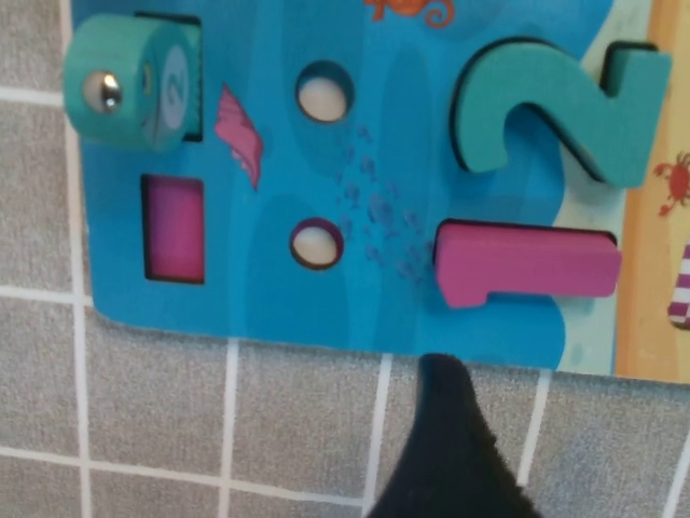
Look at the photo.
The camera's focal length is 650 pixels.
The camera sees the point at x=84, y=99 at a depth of 11 cm.
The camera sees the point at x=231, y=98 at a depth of 14 cm.
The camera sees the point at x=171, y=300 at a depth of 15 cm.
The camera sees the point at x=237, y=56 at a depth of 13 cm.
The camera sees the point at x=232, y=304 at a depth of 15 cm.
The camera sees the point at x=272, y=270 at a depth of 15 cm.
